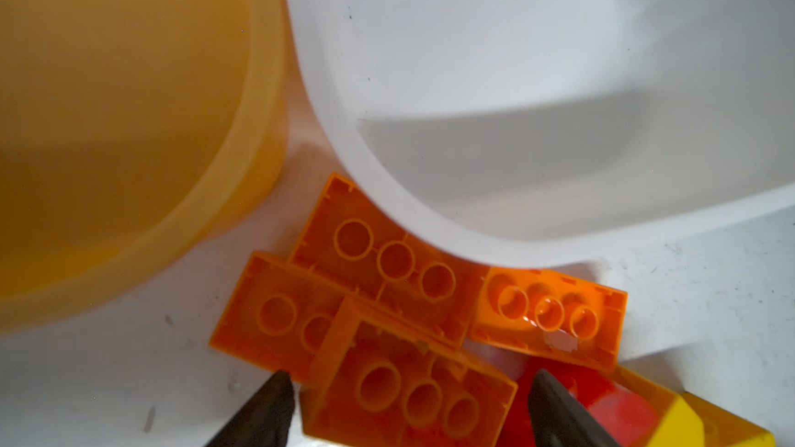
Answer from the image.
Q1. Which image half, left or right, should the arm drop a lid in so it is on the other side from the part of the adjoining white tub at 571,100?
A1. left

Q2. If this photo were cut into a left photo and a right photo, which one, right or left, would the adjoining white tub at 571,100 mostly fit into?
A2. right

